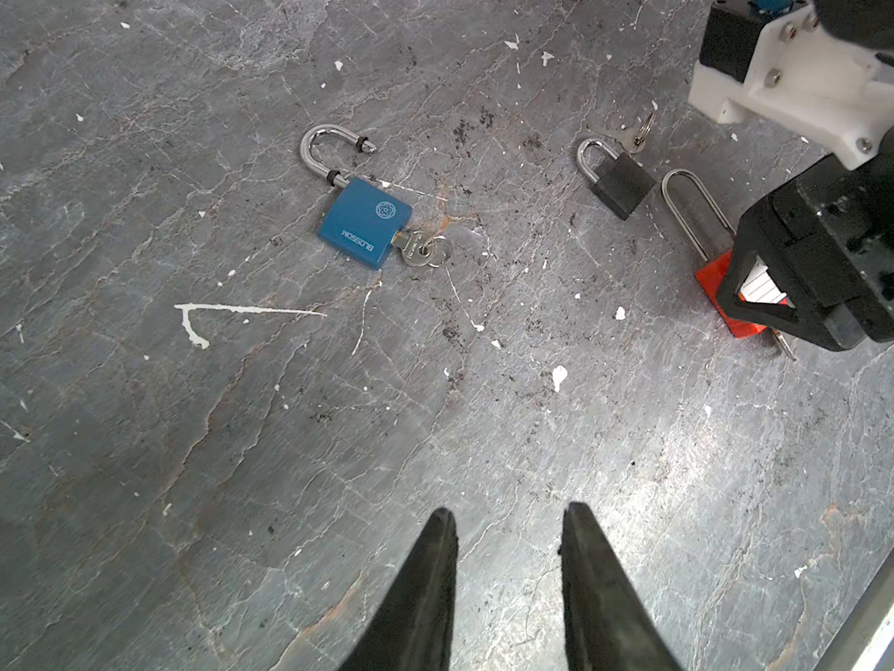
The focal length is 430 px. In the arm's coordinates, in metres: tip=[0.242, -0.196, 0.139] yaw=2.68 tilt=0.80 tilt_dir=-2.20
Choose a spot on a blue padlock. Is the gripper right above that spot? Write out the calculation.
Blue padlock: at (365, 222)
Going straight down, the gripper lands at: (461, 485)
Gap right in the picture ≈ -0.056 m
Gap up in the picture ≈ 0.121 m
Picture right, in the arm's axes = (cos(yaw), sin(yaw)) = (cos(2.68), sin(2.68)) = (-0.895, 0.445)
Picture up, in the arm's axes = (-sin(yaw), cos(yaw)) = (-0.445, -0.895)
Move = gap right · picture right + gap up · picture up = -0.056 · (-0.895, 0.445) + 0.121 · (-0.445, -0.895) = (-0.004, -0.133) m
Target = tip + move = (0.242, -0.196) + (-0.004, -0.133) = (0.238, -0.329) m
Distance to move = √((-0.004)² + (-0.133)²) = 0.133 m
Lined up (within 0.02 m)? 0.133 ≥ 0.02, so no
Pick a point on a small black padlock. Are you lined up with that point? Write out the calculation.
Small black padlock: at (619, 182)
Going straight down, the gripper lands at: (461, 485)
Gap right in the picture ≈ 0.090 m
Gap up in the picture ≈ 0.160 m
Picture right, in the arm's axes = (cos(yaw), sin(yaw)) = (cos(2.68), sin(2.68)) = (-0.895, 0.445)
Picture up, in the arm's axes = (-sin(yaw), cos(yaw)) = (-0.445, -0.895)
Move = gap right · picture right + gap up · picture up = 0.090 · (-0.895, 0.445) + 0.160 · (-0.445, -0.895) = (-0.152, -0.103) m
Target = tip + move = (0.242, -0.196) + (-0.152, -0.103) = (0.090, -0.299) m
Distance to move = √((-0.152)² + (-0.103)²) = 0.184 m
Lined up (within 0.02 m)? 0.184 ≥ 0.02, so no
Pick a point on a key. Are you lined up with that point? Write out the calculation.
Key: at (421, 250)
Going straight down, the gripper lands at: (461, 485)
Gap right in the picture ≈ -0.026 m
Gap up in the picture ≈ 0.112 m
Picture right, in the arm's axes = (cos(yaw), sin(yaw)) = (cos(2.68), sin(2.68)) = (-0.895, 0.445)
Picture up, in the arm's axes = (-sin(yaw), cos(yaw)) = (-0.445, -0.895)
Move = gap right · picture right + gap up · picture up = -0.026 · (-0.895, 0.445) + 0.112 · (-0.445, -0.895) = (-0.027, -0.112) m
Target = tip + move = (0.242, -0.196) + (-0.027, -0.112) = (0.215, -0.308) m
Distance to move = √((-0.027)² + (-0.112)²) = 0.115 m
Lined up (within 0.02 m)? 0.115 ≥ 0.02, so no
